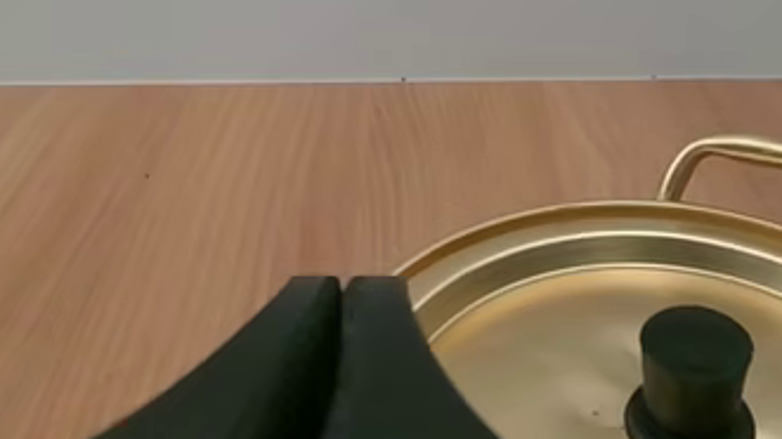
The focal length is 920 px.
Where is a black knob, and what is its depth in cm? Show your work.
Position in the image: (691, 423)
Opposite edges: (639, 391), (743, 391)
Apparent span = 743 − 639 = 104 px
Physical span ≈ 2.1 cm
Depth = focal length × physical span ÷ apparent span = 920 × 2.1 ÷ 104 = 18.6 cm
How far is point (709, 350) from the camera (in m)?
0.186
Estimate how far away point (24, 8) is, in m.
0.484
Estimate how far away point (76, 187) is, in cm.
41.7
